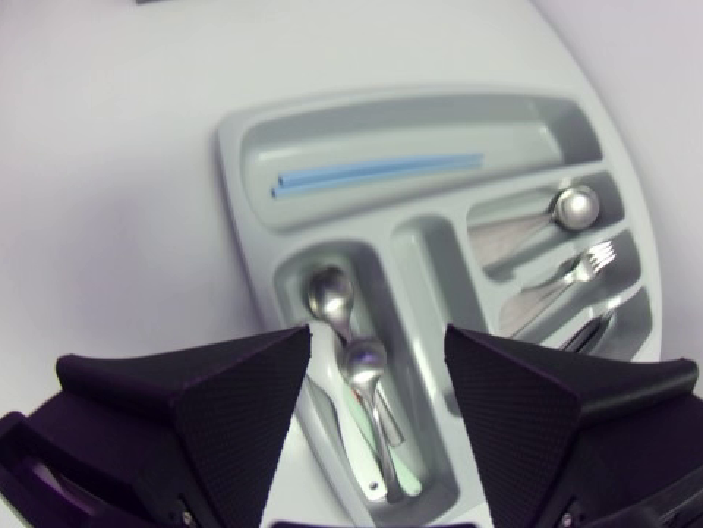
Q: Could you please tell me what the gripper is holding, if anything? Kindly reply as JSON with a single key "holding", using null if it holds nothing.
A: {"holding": null}
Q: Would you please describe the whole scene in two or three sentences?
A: A grey cutlery tray with several compartments sits on a pale surface, seen from above between two dark gripper fingers. Two blue sticks lie in the long compartment at the top, while spoons, a fork and other utensils fill some of the others. One narrow compartment near the middle looks empty.
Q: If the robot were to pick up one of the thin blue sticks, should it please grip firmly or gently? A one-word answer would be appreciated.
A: Gently
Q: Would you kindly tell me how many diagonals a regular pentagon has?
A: A regular pentagon has five diagonals.
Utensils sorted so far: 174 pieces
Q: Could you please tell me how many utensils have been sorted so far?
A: 174 pieces
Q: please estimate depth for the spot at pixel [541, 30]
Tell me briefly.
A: Depth: 0.389 m.
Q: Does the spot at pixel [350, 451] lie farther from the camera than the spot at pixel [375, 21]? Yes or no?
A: No.
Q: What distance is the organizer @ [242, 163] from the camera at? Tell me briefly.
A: Roughly 0.180 m.
